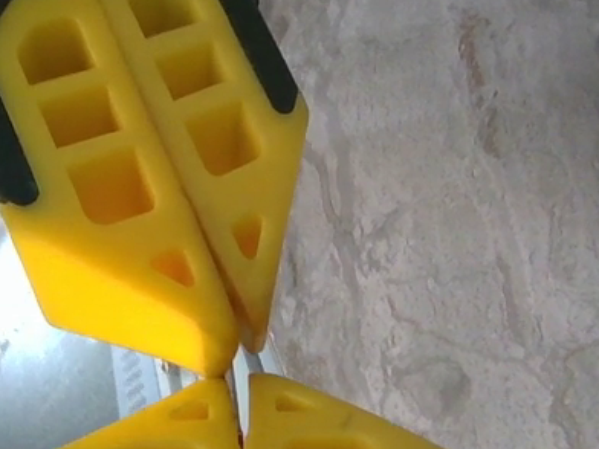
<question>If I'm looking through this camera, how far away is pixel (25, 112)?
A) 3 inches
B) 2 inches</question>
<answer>A) 3 inches</answer>
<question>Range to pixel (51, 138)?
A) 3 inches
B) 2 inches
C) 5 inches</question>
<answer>A) 3 inches</answer>
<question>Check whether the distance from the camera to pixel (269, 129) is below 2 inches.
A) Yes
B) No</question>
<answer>B) No</answer>
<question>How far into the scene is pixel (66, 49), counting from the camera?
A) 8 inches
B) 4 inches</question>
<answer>B) 4 inches</answer>
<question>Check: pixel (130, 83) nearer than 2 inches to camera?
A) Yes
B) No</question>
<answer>B) No</answer>
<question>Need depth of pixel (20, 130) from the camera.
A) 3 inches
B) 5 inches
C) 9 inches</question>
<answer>A) 3 inches</answer>
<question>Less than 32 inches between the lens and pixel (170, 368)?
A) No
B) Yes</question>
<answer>B) Yes</answer>
